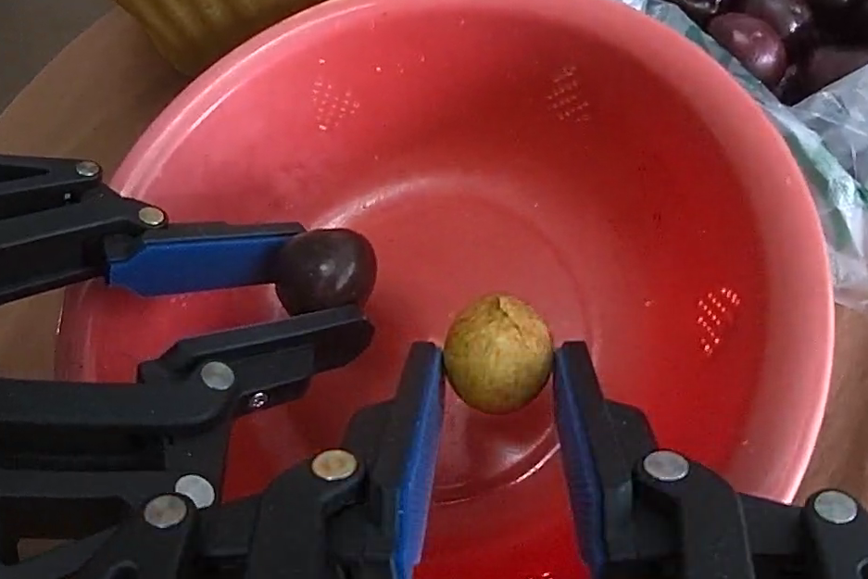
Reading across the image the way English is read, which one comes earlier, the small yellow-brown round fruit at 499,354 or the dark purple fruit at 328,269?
the dark purple fruit

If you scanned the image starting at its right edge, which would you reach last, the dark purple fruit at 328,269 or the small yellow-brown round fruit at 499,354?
the dark purple fruit

